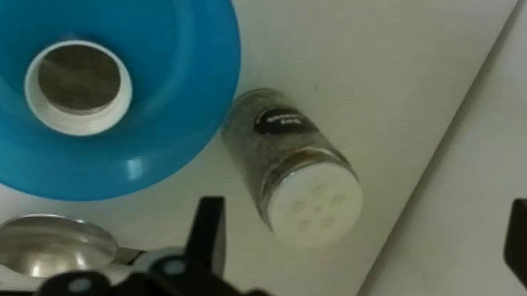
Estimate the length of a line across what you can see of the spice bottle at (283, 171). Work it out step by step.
Physical size: about 4.1 cm
Opposite edges: (250, 197), (328, 139)
Size in pixels = sqrt((328 - 250)^2 + (197 - 139)^2) = 97 px
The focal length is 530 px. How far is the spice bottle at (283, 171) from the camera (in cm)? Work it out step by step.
Distance = focal length * physical size / size in pixels = 530 * 4.1 / 97 = 22.4 cm
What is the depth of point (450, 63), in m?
0.30
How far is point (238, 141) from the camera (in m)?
0.25
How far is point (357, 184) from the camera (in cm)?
21.2
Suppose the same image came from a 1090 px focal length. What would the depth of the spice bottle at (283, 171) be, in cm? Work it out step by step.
Distance = focal length * physical size / size in pixels = 1090 * 4.1 / 97 = 46.1 cm
